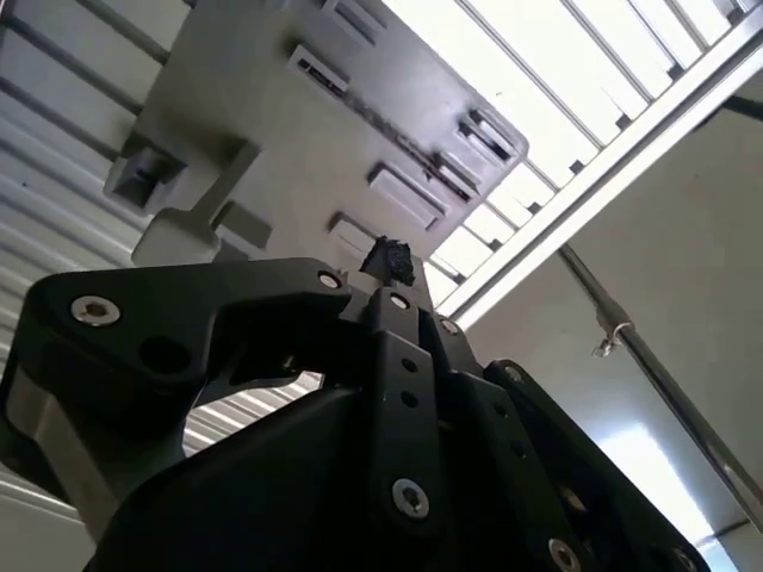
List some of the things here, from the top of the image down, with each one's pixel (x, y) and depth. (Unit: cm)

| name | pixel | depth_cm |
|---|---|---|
| metal rod | [581, 18] | 28.2 |
| metal rod | [683, 20] | 28.3 |
| white wire rack | [597, 91] | 30.6 |
| gray plastic panel | [332, 94] | 29.2 |
| metal rod | [599, 302] | 55.1 |

